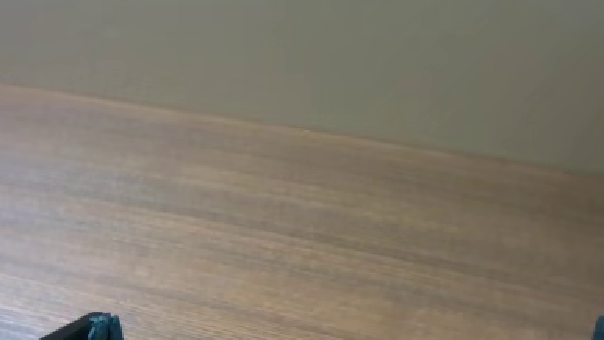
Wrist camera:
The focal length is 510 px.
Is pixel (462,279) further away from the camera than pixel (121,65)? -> No
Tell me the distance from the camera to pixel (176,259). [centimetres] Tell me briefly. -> Depth: 42 cm.
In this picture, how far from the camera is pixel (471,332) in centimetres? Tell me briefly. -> Around 35 cm.
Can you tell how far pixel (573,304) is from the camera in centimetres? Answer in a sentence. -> I'd estimate 38 cm.
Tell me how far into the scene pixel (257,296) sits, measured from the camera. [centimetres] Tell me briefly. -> Looks like 38 cm.
